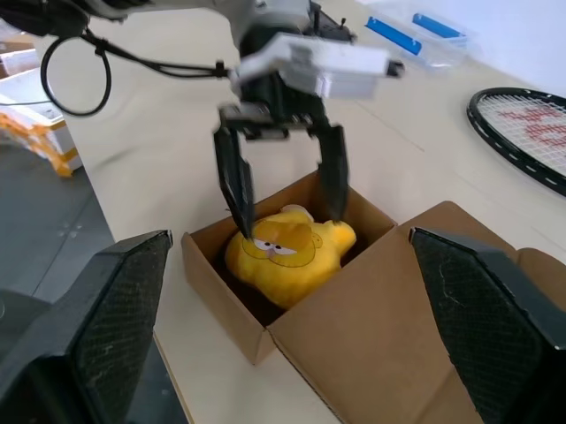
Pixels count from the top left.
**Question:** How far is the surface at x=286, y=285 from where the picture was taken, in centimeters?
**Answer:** Depth: 22.7 cm.

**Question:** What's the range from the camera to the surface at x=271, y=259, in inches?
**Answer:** It's 9.3 in away.

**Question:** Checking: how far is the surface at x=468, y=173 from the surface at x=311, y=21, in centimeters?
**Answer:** Around 31.4 cm, point to point.

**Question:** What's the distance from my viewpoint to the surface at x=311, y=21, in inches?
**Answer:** The surface at x=311, y=21 sits about 8.7 in away.

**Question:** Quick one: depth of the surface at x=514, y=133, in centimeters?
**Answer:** Roughly 50.5 cm.

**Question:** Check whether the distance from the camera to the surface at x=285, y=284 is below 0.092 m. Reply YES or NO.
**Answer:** NO.

